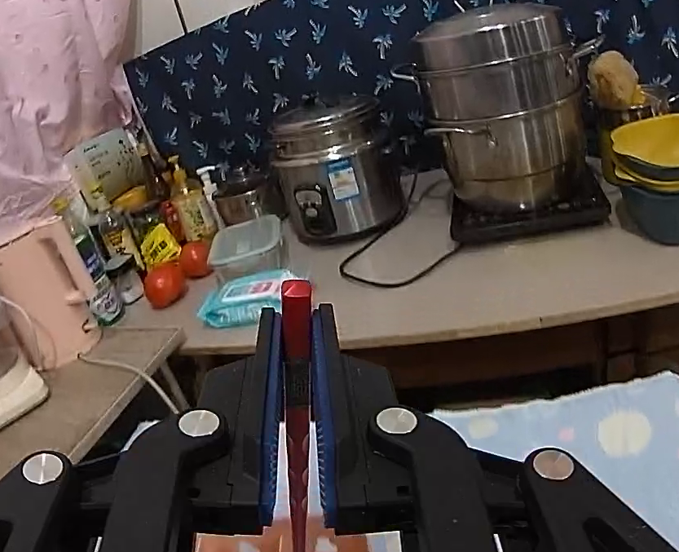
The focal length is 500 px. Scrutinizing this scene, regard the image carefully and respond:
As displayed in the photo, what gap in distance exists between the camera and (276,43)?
1.10 m

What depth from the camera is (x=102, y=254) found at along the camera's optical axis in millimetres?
1030

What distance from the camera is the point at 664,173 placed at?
587 millimetres

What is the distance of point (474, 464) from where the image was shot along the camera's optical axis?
6.9 centimetres

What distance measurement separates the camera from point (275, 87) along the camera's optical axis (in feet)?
3.84

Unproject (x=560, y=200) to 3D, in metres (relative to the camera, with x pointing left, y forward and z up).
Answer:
(-0.376, 0.794, 0.116)

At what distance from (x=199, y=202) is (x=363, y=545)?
1.00 meters

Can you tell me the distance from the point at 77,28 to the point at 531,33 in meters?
1.03

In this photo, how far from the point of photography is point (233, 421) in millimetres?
83

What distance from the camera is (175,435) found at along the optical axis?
0.07m

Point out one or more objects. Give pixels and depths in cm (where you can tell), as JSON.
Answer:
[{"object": "red chopstick", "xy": [295, 303]}, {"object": "pale blue dotted cloth", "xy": [621, 451], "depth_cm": 43.3}]

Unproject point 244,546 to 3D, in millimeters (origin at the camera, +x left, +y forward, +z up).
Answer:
(67, 343, -210)

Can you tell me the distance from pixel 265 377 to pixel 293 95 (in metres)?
1.17

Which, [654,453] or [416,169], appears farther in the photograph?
[416,169]

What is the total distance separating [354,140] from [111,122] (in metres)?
0.74

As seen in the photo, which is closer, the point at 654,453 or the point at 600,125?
the point at 654,453

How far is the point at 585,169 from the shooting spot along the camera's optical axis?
83.0 cm

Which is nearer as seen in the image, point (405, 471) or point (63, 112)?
point (405, 471)
